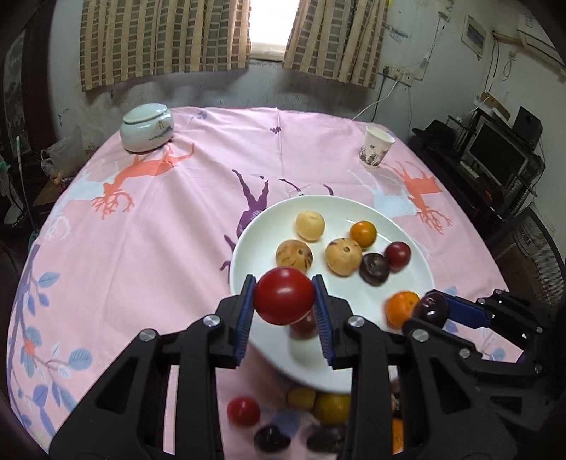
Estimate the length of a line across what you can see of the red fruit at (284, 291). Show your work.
Actual span ≈ 3.2 cm
Edges: (284, 266), (284, 325)
Apparent span = 325 - 266 = 59 px
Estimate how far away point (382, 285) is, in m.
0.25
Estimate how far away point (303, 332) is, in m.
0.18
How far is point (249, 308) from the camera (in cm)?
9.7
